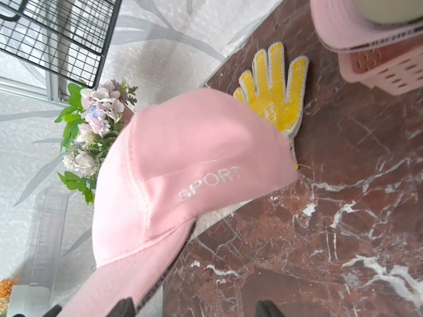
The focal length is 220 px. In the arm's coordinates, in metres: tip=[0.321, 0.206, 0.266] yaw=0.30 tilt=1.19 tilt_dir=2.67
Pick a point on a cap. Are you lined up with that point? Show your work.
Cap: pixel (185, 162)
Going straight down, the gripper lands at: (421, 272)
Offset right in the picture ≈ -0.025 m
Offset up in the picture ≈ 0.071 m
Picture right, in the arm's axes = (cos(yaw), sin(yaw)) = (cos(0.30), sin(0.30)) = (0.955, 0.296)
Picture up, in the arm's axes = (-sin(yaw), cos(yaw)) = (-0.296, 0.955)
Move = offset right × picture right + offset up × picture up = -0.025 × (0.955, 0.296) + 0.071 × (-0.296, 0.955) = (-0.045, 0.060) m
Target = tip + move = (0.321, 0.206) + (-0.045, 0.060) = (0.276, 0.266) m
Distance to move = √((-0.045)² + 0.060²) = 0.075 m
Lined up (within 0.02 m)? 0.075 ≥ 0.02, so no
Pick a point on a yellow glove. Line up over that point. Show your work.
Yellow glove: pixel (276, 88)
Going straight down, the gripper lands at: (421, 272)
Offset right in the picture ≈ -0.133 m
Offset up in the picture ≈ 0.271 m
Picture right, in the arm's axes = (cos(yaw), sin(yaw)) = (cos(0.30), sin(0.30)) = (0.955, 0.296)
Picture up, in the arm's axes = (-sin(yaw), cos(yaw)) = (-0.296, 0.955)
Move = offset right × picture right + offset up × picture up = -0.133 × (0.955, 0.296) + 0.271 × (-0.296, 0.955) = (-0.207, 0.219) m
Target = tip + move = (0.321, 0.206) + (-0.207, 0.219) = (0.114, 0.425) m
Distance to move = √((-0.207)² + 0.219²) = 0.301 m
Lined up to begin with (within 0.02 m)? 0.301 ≥ 0.02, so no
